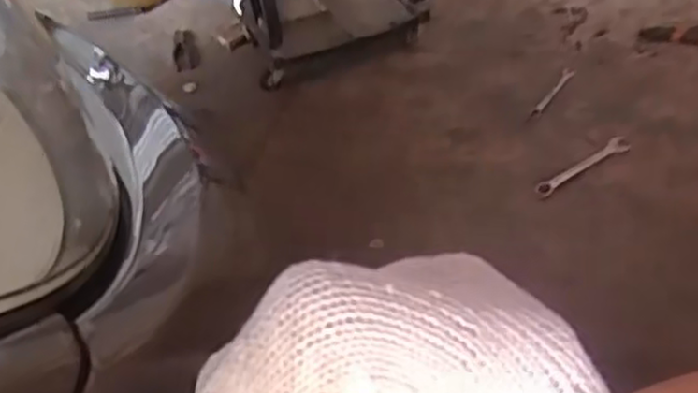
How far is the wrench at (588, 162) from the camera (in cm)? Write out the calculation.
Edges: (536, 192), (624, 142)
Physical size parallel to the image plane ≈ 14.8 cm
Size in pixels = √((624 - 536)² + (192 - 142)²) = 101 px
Focal length ≈ 730 px
Depth = focal length × physical size / size in pixels = 730 × 14.8 / 101 = 107.0 cm
